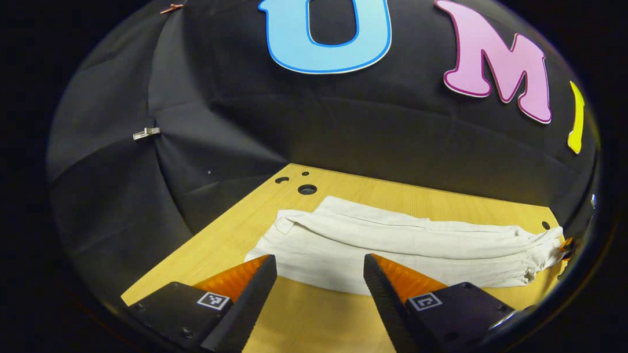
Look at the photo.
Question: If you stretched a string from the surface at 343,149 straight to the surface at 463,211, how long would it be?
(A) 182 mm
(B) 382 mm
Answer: (B)

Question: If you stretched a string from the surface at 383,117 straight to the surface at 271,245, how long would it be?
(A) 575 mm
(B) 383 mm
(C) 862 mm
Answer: (B)

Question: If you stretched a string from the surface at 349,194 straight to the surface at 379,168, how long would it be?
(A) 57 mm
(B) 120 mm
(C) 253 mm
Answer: (B)

